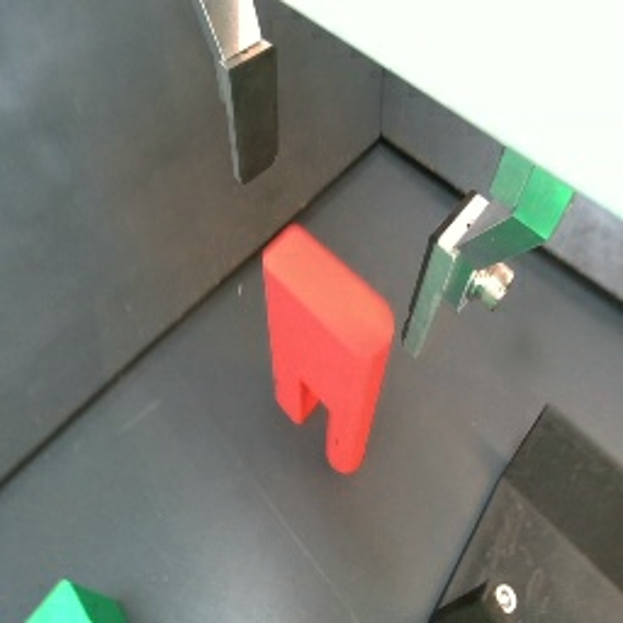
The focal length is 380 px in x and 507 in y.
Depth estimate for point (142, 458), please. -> Roughly 23.4 cm.
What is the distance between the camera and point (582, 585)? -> Roughly 19.5 cm from the viewpoint.
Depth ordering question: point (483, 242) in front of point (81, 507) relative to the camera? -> Yes
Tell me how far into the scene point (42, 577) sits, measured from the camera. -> I'd estimate 20.4 cm.
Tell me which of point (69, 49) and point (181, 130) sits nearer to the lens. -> Point (69, 49), I think.
